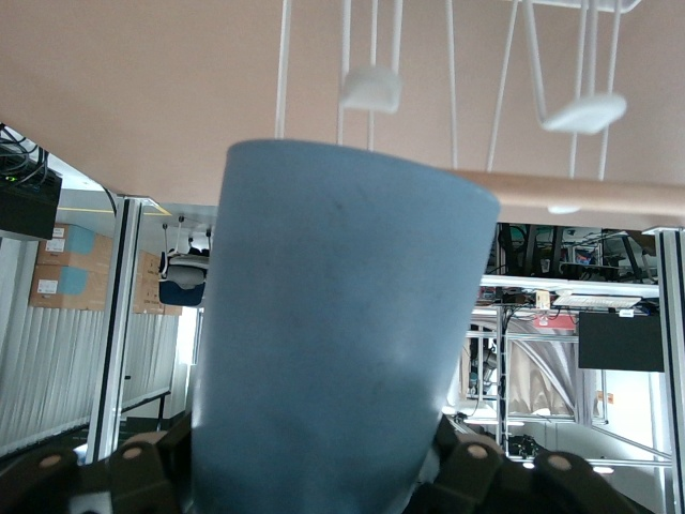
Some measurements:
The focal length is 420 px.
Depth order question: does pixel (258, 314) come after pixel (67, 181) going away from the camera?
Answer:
No
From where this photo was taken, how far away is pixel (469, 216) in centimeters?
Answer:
Roughly 10 centimetres.
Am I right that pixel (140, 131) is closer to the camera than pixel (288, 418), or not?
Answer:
No
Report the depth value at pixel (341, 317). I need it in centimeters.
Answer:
Depth: 10 centimetres.
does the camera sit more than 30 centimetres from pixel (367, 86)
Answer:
No
